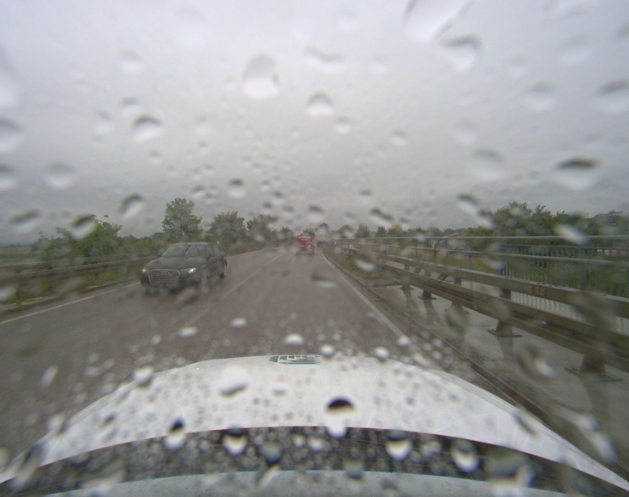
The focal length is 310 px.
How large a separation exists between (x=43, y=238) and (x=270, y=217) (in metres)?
44.1

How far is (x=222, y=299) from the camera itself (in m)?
7.95

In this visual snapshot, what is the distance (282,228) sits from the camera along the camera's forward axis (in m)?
76.2

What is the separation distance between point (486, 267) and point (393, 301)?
6623 millimetres

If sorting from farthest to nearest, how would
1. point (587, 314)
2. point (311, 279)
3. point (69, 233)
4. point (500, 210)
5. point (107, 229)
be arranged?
1. point (500, 210)
2. point (107, 229)
3. point (69, 233)
4. point (311, 279)
5. point (587, 314)

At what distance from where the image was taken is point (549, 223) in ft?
119

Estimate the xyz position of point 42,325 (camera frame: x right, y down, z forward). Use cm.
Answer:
(-499, 139, 536)

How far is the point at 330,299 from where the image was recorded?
794 cm

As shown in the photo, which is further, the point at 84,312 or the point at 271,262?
the point at 271,262

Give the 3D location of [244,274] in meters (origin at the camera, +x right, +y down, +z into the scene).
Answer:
(-3.08, 1.12, 13.34)

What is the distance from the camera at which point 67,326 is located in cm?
528

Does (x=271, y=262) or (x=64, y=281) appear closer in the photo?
(x=64, y=281)

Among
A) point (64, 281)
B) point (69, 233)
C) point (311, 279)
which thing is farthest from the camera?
point (69, 233)

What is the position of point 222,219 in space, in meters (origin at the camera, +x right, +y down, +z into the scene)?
(-12.72, -3.93, 41.26)

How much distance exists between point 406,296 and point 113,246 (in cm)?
1572

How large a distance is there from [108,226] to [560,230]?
41.9m

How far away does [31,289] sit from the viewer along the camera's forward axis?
8308mm

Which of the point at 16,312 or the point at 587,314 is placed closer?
the point at 587,314

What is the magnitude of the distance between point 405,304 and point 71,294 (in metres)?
8.44

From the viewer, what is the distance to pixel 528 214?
42.4 meters

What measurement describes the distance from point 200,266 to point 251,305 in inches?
118

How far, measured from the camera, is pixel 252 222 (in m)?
57.4

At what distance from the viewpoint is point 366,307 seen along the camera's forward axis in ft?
23.4
